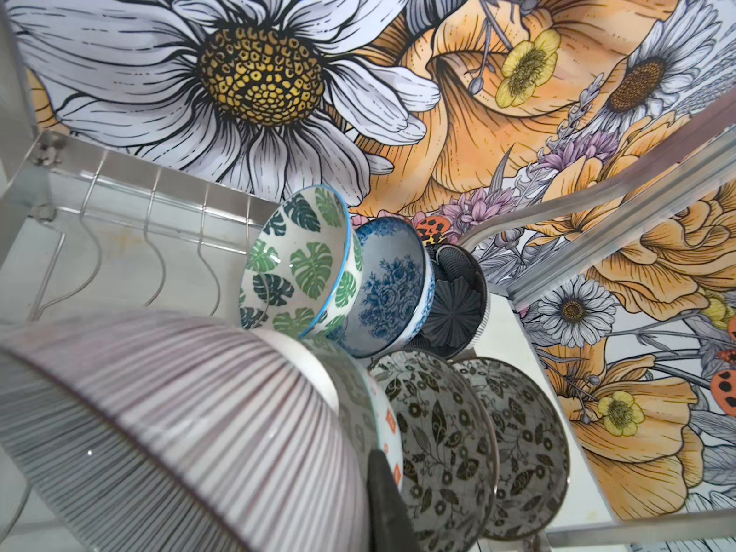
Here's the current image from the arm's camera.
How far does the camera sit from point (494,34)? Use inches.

11.5 inches.

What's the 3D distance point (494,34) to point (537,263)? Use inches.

16.8 inches.

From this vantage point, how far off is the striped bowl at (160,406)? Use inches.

1.7 inches.

